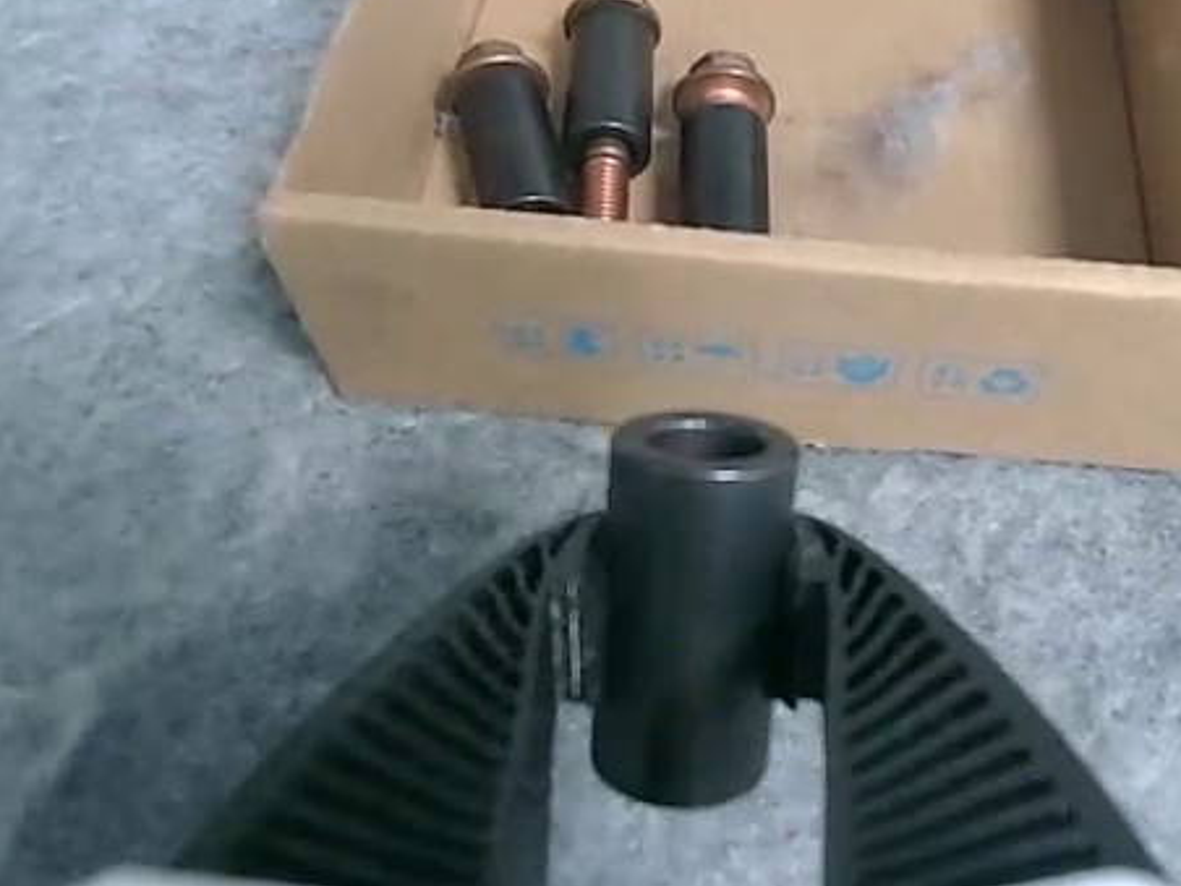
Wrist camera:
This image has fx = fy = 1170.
The black sleeve at x=688, y=675: how long?
Options: 2 cm | 4 cm | 18 cm | 8 cm
4 cm

Find the distance between the cardboard box at x=753, y=356 and the black sleeve at x=688, y=675.
Options: 15 cm | 8 cm | 29 cm
8 cm

The cardboard box at x=753, y=356 or the black sleeve at x=688, y=675, which one's closer?
Options: the black sleeve | the cardboard box
the black sleeve

how wide is the black sleeve at x=688, y=675, more than 3 cm?
Options: No | Yes
No

